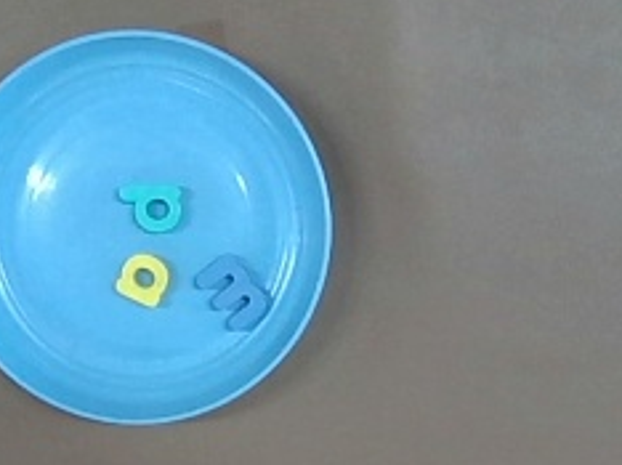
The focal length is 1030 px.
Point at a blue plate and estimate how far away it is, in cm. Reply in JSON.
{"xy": [54, 338], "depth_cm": 54.1}
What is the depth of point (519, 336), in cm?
53.9
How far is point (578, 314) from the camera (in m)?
0.537
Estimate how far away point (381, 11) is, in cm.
52.4
